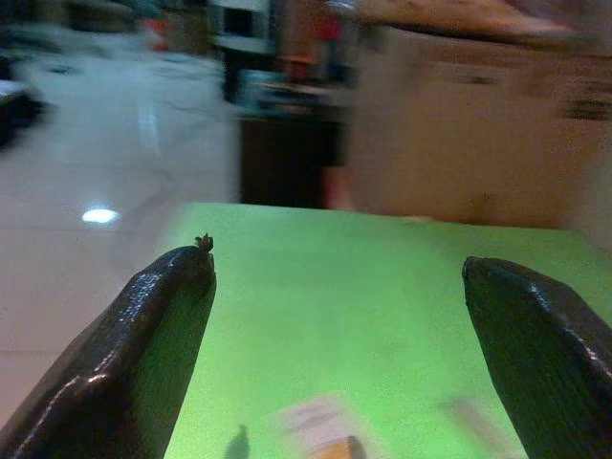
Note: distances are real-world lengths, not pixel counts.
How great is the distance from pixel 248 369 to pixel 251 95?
0.759m

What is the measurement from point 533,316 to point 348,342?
1.005 feet

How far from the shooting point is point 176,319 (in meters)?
0.074

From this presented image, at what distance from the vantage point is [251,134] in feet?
2.871

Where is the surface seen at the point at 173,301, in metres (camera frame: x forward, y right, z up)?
(0.073, -0.025, -0.013)

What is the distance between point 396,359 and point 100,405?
332mm

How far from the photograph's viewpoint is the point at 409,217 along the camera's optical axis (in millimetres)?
597

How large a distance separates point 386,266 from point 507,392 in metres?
0.402

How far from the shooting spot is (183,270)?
3.24 inches

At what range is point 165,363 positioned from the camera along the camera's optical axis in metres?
0.070

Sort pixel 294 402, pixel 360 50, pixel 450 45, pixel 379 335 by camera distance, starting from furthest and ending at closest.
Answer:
1. pixel 360 50
2. pixel 450 45
3. pixel 379 335
4. pixel 294 402

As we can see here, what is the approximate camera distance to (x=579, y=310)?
0.222 feet

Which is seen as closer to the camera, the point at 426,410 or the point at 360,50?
the point at 426,410

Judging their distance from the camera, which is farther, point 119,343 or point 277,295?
point 277,295

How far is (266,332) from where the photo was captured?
364mm

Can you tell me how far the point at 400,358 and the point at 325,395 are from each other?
0.278ft

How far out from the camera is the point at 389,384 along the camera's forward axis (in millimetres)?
328

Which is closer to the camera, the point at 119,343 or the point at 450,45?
the point at 119,343

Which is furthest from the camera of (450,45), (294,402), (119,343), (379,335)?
(450,45)

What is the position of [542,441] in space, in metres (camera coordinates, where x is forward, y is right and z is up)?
(0.069, 0.043, -0.038)

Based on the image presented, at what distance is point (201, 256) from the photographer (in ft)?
0.308

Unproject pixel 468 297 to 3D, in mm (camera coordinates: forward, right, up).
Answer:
(102, 43, -18)

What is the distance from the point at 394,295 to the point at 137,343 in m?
0.394
